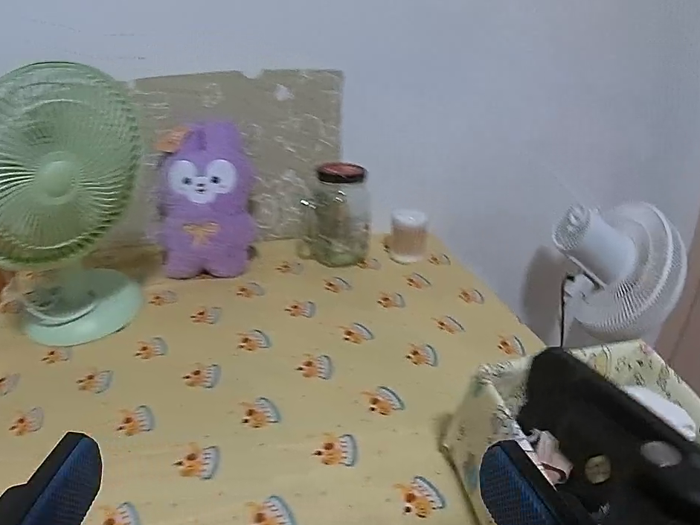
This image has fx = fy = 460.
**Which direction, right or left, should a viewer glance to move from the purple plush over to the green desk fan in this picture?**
Left.

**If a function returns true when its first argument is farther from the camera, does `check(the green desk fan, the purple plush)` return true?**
No.

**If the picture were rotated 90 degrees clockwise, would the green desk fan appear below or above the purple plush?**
Above.

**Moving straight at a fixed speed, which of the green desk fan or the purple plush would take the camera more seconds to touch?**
The purple plush.

